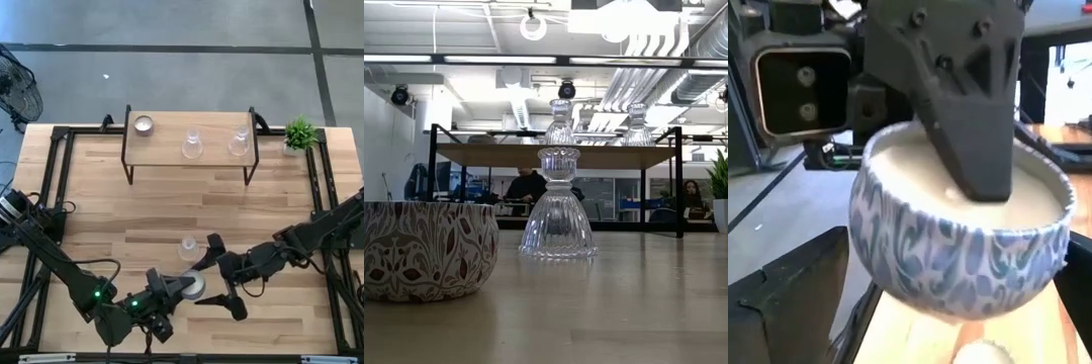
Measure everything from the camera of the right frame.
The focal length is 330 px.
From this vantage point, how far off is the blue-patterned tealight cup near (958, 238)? Estimated at 7.6 centimetres.
